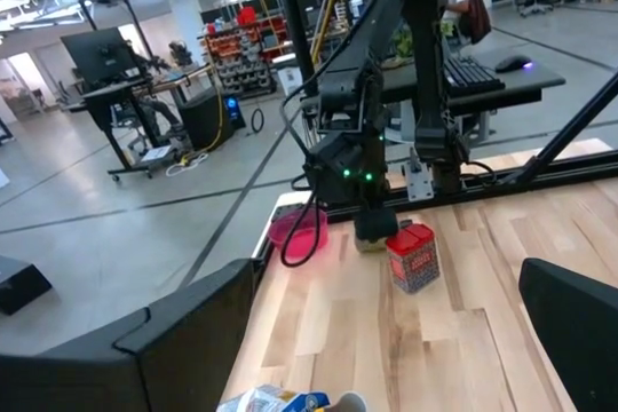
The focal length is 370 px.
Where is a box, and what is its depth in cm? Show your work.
Pixel: (15, 284)
Edge pixels: (17, 260), (17, 310)
Span in the image = 310 - 260 = 50 px
Physical span ≈ 33.1 cm
Distance from the camera = focal length · physical span / span in the image = 370 · 33.1 / 50 = 244.9 cm
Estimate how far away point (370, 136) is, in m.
0.48
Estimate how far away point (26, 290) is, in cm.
233.8
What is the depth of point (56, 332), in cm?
202.7
